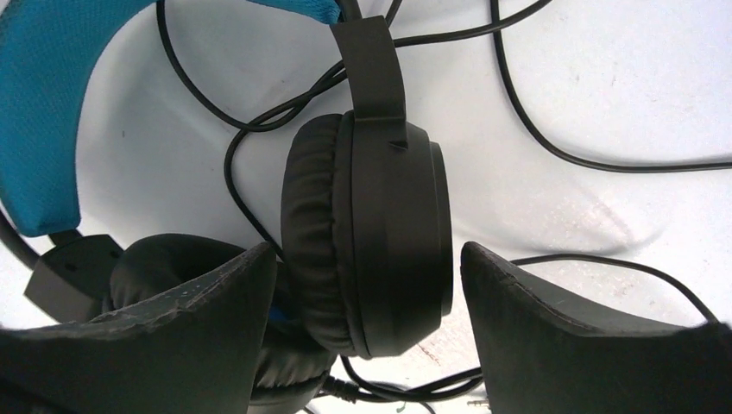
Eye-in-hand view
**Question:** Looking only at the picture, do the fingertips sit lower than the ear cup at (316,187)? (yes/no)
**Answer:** yes

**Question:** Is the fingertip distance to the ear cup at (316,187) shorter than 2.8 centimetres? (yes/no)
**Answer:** no

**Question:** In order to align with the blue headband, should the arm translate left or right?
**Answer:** left

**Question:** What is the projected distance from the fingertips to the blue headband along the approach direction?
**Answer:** approx. 6.0 centimetres

